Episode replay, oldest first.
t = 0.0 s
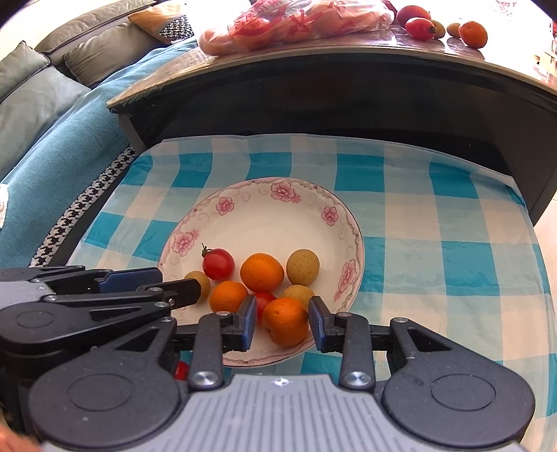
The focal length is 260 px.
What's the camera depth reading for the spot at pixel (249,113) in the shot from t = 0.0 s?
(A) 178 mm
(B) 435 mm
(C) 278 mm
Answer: (C) 278 mm
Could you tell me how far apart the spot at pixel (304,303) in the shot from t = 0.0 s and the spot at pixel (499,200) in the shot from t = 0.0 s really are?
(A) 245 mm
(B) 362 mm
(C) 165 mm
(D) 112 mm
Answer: (A) 245 mm
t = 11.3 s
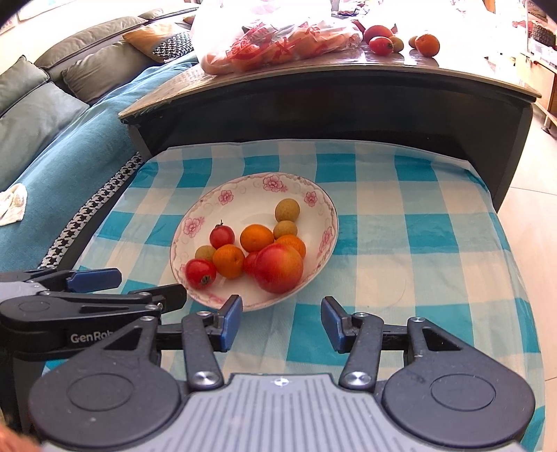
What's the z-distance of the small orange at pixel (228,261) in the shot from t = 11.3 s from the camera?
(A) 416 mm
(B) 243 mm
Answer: (B) 243 mm
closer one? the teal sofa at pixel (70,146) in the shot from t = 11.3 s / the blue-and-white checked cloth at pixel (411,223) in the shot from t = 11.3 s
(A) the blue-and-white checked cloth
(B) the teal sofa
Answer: (A) the blue-and-white checked cloth
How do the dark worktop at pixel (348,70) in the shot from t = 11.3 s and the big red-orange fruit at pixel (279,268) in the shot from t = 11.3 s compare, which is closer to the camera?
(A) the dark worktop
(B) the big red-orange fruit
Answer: (B) the big red-orange fruit
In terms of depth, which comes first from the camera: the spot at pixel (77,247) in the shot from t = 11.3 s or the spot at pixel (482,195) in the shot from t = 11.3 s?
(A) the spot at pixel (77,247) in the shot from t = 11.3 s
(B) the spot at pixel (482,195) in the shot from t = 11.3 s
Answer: (B) the spot at pixel (482,195) in the shot from t = 11.3 s
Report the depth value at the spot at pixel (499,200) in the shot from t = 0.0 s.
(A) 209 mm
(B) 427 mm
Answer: (A) 209 mm
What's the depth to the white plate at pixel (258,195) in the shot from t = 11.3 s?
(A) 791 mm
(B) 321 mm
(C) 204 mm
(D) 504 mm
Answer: (B) 321 mm
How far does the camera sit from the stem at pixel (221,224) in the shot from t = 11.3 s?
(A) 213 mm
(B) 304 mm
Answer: (B) 304 mm
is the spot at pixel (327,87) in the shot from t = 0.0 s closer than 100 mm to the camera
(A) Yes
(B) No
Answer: (B) No
